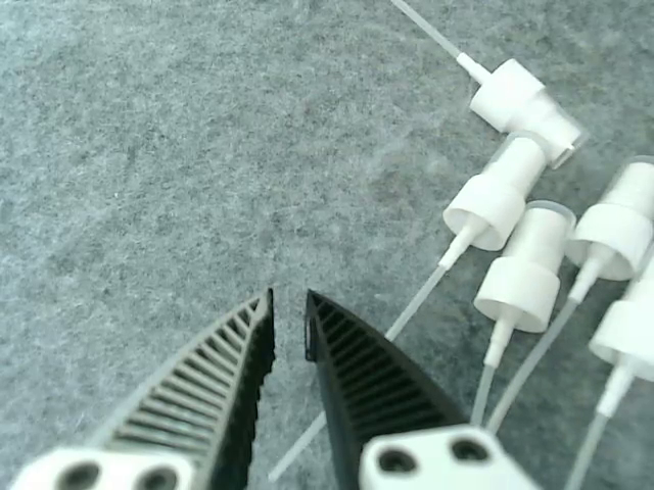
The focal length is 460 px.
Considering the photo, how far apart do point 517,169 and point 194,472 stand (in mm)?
133

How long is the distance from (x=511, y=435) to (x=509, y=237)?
0.061 metres

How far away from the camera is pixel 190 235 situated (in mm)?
169

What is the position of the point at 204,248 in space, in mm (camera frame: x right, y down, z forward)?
(-44, 0, 167)

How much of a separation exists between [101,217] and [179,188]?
1.21 inches

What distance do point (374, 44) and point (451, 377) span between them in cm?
13.2

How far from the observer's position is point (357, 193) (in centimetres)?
16.9

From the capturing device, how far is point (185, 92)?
18.8cm

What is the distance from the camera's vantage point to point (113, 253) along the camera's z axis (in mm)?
169

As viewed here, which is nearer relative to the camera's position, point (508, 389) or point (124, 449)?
point (124, 449)

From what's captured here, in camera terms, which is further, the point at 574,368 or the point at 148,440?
the point at 574,368

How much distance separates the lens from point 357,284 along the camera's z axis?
0.523 feet

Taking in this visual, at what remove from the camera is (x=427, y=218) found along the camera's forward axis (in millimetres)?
164

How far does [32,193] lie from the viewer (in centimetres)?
18.0

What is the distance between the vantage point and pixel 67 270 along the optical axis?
16.9 centimetres

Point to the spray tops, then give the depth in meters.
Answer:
(516, 281), 0.135 meters

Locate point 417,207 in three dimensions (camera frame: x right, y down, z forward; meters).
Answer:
(0.033, -0.015, 0.166)
